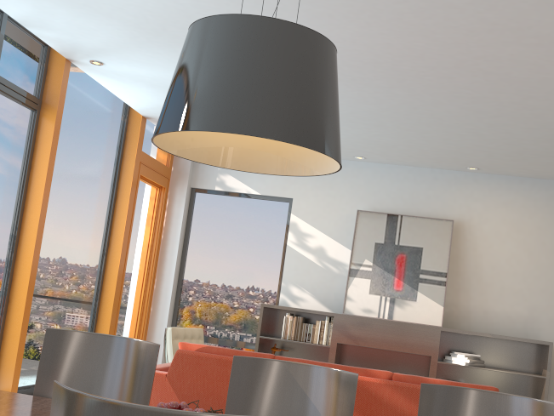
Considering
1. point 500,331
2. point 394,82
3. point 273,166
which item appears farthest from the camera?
point 500,331

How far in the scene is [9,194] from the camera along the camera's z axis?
6.65 metres

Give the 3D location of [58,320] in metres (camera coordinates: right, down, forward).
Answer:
(-2.25, 1.16, 7.76)

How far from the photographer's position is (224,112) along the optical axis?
78.5 inches

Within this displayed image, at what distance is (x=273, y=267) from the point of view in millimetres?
9875

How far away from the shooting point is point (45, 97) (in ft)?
22.9

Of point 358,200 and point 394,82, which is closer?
point 394,82

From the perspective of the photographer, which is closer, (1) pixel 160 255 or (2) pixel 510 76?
(2) pixel 510 76

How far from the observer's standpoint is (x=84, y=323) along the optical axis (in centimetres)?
838

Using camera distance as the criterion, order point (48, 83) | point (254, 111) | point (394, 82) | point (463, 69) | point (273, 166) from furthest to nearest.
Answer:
1. point (48, 83)
2. point (394, 82)
3. point (463, 69)
4. point (273, 166)
5. point (254, 111)

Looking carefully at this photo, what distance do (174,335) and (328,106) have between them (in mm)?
5348

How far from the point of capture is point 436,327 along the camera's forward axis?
865 cm

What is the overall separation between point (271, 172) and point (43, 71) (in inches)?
198

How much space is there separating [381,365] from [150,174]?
3.62 metres

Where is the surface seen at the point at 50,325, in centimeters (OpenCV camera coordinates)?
(-228, 119, 761)

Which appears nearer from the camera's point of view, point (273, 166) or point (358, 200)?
point (273, 166)

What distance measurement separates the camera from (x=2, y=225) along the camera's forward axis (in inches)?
260

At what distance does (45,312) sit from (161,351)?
256 centimetres

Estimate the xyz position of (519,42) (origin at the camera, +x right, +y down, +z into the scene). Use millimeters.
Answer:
(1641, -1122, 5128)

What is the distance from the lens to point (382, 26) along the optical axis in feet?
17.1

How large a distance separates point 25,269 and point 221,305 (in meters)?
3.60

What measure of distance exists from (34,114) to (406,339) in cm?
475

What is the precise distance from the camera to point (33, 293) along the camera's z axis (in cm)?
722
